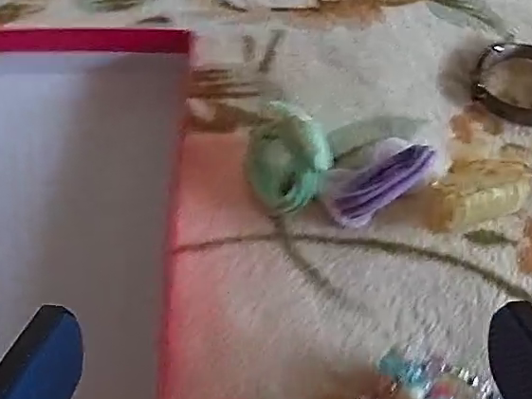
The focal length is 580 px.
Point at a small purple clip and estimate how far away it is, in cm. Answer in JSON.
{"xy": [353, 198], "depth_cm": 23.3}
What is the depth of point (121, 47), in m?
0.290
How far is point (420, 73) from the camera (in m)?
0.298
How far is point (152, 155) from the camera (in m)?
0.256
